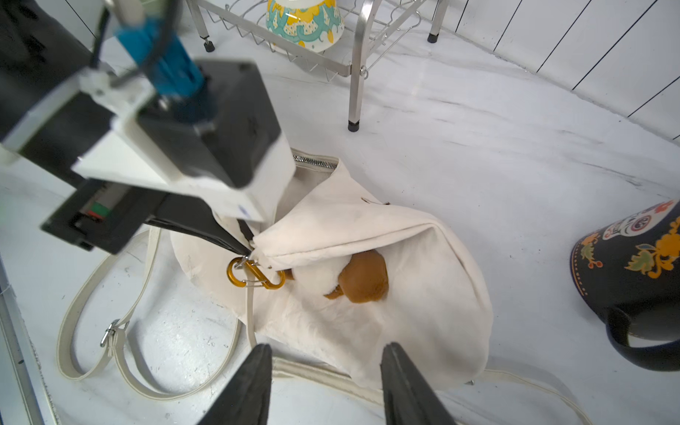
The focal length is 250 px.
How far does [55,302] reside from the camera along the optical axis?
0.842 ft

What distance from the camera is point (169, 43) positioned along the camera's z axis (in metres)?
0.06

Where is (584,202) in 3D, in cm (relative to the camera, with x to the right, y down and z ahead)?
(28.5, -1.1, 30.7)

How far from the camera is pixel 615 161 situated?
1.084 ft

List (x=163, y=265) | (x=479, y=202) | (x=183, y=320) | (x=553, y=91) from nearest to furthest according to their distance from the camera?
(x=183, y=320)
(x=163, y=265)
(x=479, y=202)
(x=553, y=91)

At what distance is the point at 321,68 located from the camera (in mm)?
408

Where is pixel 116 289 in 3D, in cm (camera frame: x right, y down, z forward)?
(-25.2, 8.1, 26.3)

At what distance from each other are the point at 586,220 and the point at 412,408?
1.146ft

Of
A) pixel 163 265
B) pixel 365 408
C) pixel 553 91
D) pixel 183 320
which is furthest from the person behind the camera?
pixel 553 91

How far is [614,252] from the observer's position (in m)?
0.23

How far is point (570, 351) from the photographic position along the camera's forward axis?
0.24 metres

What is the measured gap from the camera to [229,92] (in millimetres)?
66

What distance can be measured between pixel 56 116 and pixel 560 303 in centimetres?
39.5

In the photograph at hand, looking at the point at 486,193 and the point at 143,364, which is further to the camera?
the point at 486,193

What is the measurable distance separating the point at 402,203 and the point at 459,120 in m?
0.15

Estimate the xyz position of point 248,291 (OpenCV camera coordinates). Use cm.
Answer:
(-8.7, 7.0, 22.9)

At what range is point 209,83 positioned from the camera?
0.07 m

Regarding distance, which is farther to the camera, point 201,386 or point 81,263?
point 81,263

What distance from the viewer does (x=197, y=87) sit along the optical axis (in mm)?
68

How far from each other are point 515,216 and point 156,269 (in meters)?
0.42

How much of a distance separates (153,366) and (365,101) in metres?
0.40

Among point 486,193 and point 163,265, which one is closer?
point 163,265

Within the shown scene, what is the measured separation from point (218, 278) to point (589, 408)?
13.80 inches
